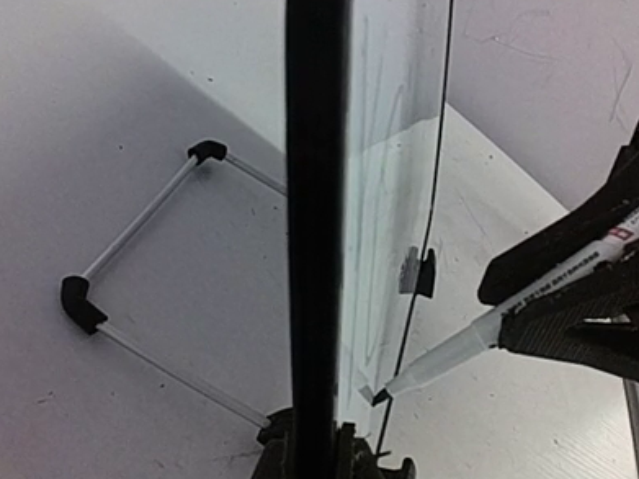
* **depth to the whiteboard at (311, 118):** 6cm
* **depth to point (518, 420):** 34cm
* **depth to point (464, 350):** 14cm
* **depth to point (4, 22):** 30cm
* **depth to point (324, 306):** 7cm
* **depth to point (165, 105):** 35cm
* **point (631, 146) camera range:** 17cm
